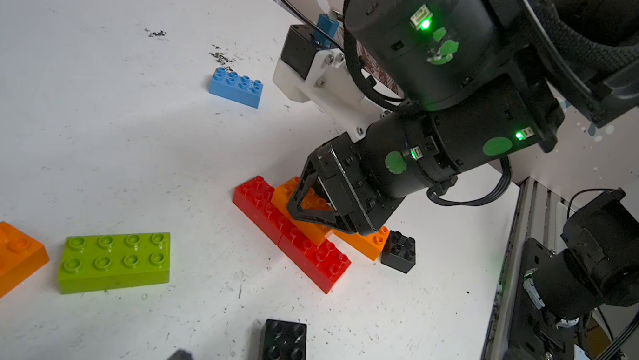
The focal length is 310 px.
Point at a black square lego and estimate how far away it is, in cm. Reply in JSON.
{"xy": [283, 338], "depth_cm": 22.9}
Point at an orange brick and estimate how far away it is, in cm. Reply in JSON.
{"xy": [283, 196], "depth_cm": 30.1}
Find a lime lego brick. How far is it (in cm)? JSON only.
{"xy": [109, 260], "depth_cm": 21.5}
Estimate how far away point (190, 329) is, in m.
0.227
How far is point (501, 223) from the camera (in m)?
0.488
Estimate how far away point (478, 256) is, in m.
0.414
